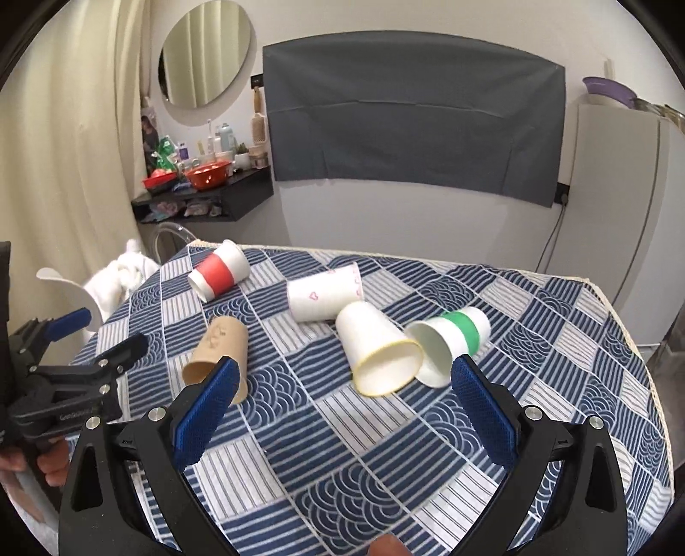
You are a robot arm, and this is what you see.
Seen from the camera, the brown cup at 224,336 lies at a depth of 25.5 centimeters.
The estimated length of the heart-print cup at 320,296 is 9.1 centimeters.
The heart-print cup at 320,296 and the yellow-rimmed white cup at 384,359 differ in depth, and the closer of them is the yellow-rimmed white cup.
The heart-print cup at 320,296 has a width of 5.9 centimeters.
